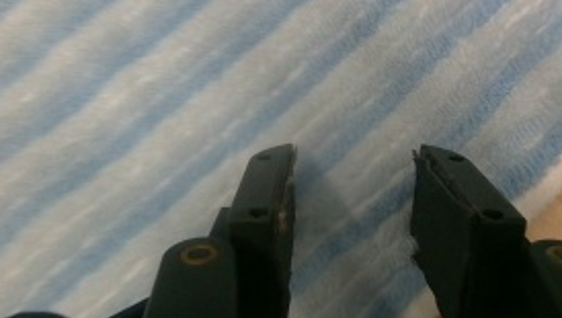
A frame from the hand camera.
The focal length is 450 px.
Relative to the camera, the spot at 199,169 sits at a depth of 0.11 metres.
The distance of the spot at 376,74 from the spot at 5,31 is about 0.11 metres.
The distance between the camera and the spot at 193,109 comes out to 0.12 metres.
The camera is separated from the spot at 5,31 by 0.14 metres.
